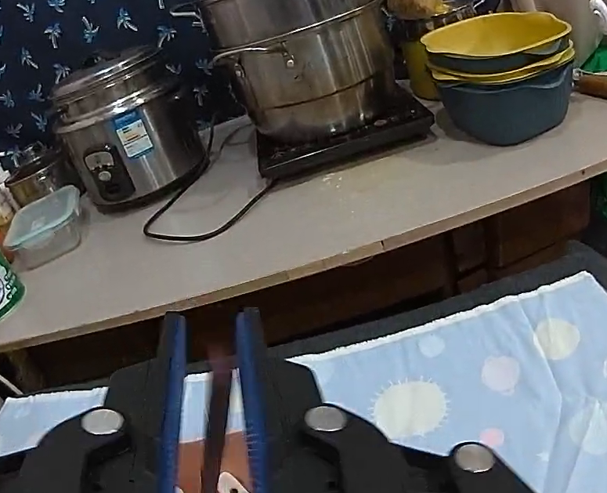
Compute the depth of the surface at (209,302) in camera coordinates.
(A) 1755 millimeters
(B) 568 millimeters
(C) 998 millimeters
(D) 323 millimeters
(B)
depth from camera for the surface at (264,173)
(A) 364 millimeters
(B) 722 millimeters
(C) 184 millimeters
(B)
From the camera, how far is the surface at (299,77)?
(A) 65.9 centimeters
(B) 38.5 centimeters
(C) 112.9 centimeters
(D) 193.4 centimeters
(A)
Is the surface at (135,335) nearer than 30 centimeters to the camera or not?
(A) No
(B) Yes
(A)
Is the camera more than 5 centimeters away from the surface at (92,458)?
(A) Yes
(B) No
(A)
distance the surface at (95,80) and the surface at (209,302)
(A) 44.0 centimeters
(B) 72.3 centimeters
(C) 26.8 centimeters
(A)
